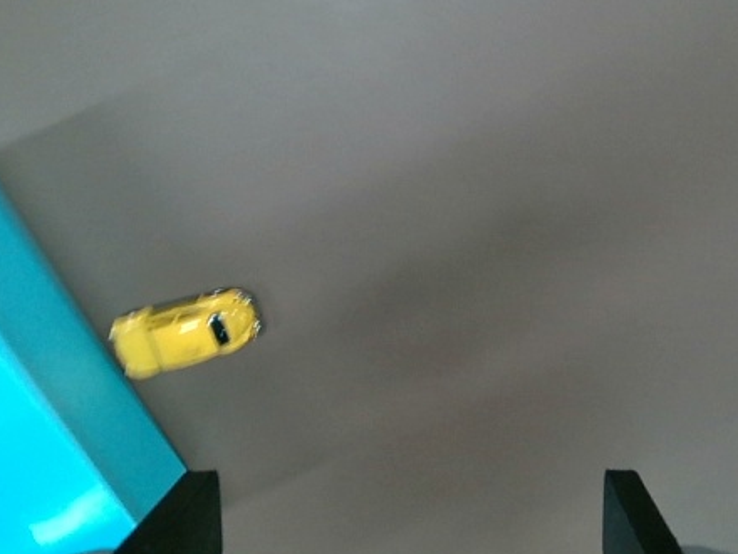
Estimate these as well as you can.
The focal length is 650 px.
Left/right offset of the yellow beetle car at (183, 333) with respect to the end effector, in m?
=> That's 0.188 metres to the left.
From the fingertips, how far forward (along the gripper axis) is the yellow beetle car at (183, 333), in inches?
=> Looks like 12.1 inches.
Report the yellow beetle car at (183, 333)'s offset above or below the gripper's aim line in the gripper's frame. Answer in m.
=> It's 0.036 metres down.
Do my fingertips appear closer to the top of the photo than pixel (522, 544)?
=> Yes.
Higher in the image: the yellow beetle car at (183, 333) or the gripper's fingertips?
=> The yellow beetle car at (183, 333) is higher in the image.
